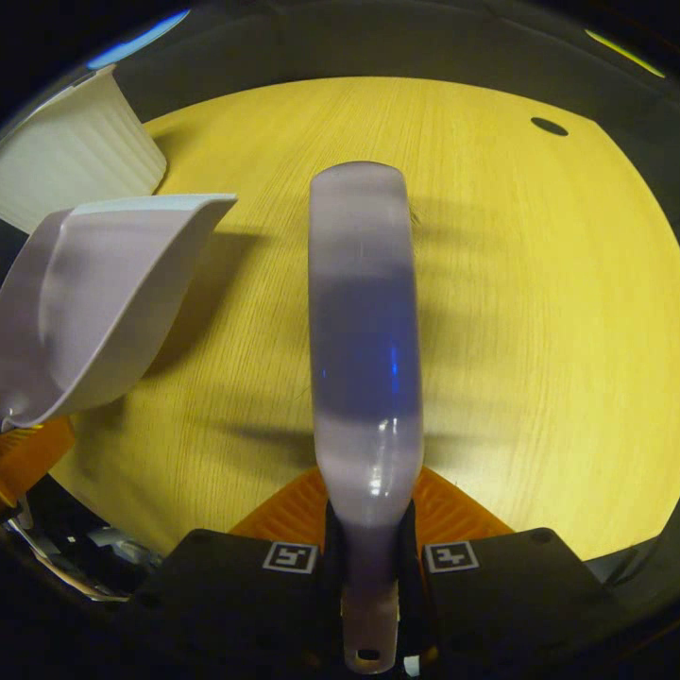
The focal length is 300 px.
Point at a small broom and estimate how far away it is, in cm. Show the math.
Position in the image: (362, 331)
Endpoints: (314, 421), (421, 417)
Size in pixels = √((421 - 314)² + (421 - 417)²) = 107 px
True size ≈ 3.5 cm
Depth = focal length × true size / size in pixels = 300 × 3.5 / 107 = 9.8 cm
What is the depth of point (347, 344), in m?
0.092
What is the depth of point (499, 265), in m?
0.172
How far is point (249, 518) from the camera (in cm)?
8.4
